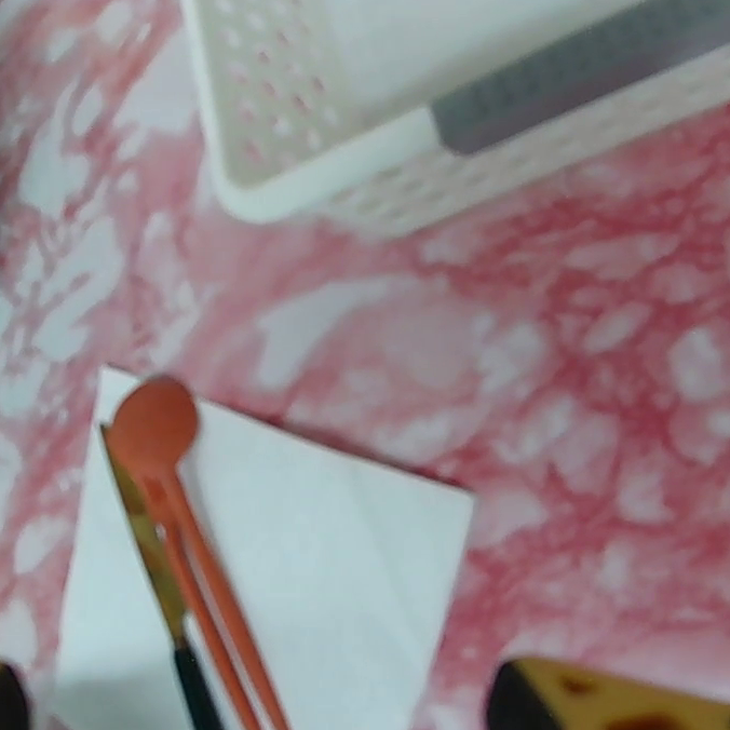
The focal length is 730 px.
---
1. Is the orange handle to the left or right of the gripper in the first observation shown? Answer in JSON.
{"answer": "left"}
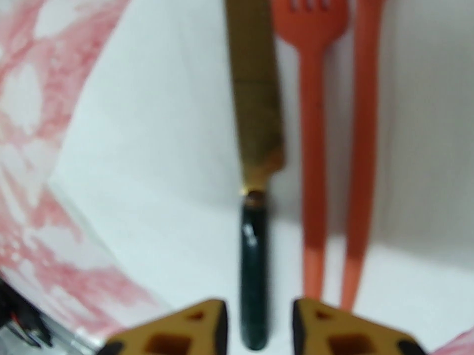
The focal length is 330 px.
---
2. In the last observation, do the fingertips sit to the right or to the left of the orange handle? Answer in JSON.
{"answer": "left"}
